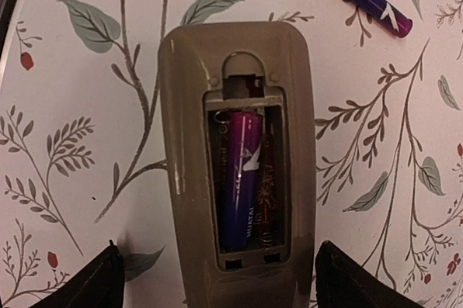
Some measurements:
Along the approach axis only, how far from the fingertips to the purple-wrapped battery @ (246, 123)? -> 0.006 m ahead.
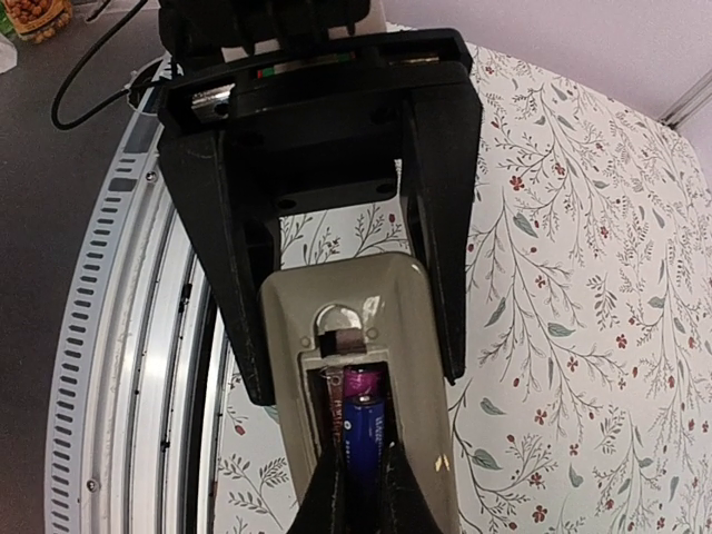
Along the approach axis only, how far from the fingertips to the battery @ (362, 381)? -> 0.009 m ahead.
